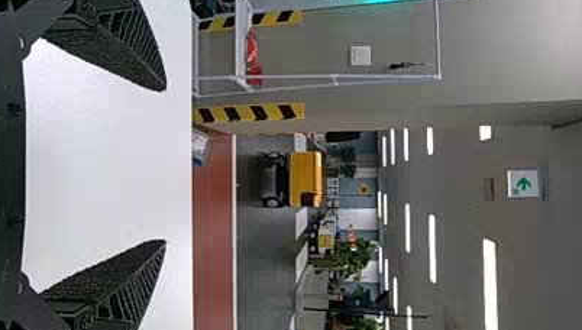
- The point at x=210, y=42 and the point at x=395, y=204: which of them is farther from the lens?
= point at x=395, y=204
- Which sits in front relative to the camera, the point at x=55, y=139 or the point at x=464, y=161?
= point at x=55, y=139
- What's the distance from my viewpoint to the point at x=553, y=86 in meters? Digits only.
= 1.76
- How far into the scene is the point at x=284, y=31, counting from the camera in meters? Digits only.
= 2.07
